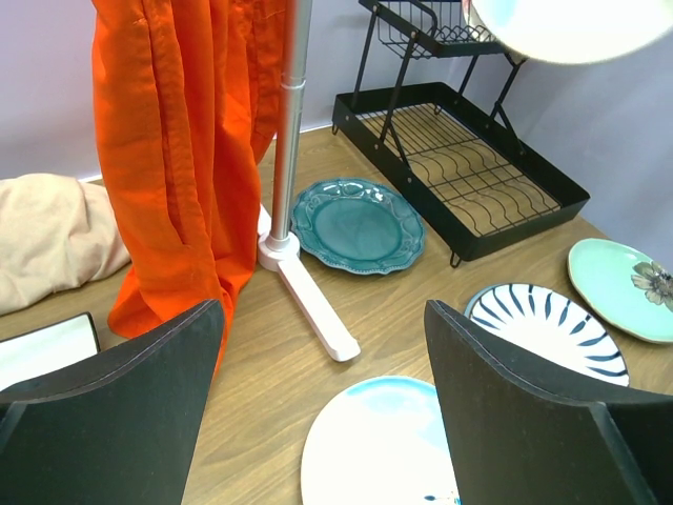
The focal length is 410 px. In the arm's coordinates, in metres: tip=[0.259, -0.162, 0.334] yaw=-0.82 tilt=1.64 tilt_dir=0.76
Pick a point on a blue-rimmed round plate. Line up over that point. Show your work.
Blue-rimmed round plate: pixel (376, 446)
Where the gripper would land: below the image
Gap right in the image: about 0.096 m
Gap up in the image: about 0.061 m
Image right, in the arm's axes = (cos(yaw), sin(yaw)) = (cos(-0.82), sin(-0.82)) = (0.682, -0.731)
Image up, in the arm's axes = (-sin(yaw), cos(yaw)) = (0.731, 0.682)
Move = gap right * image right + gap up * image up = 0.096 * (0.682, -0.731) + 0.061 * (0.731, 0.682) = (0.110, -0.029) m
Target = tip + move = (0.259, -0.162) + (0.110, -0.029) = (0.369, -0.191) m
Distance to move = sqrt(0.110^2 + (-0.029)^2) = 0.114 m
Lined up to begin with (within 0.02 m)? 0.114 >= 0.02, so no
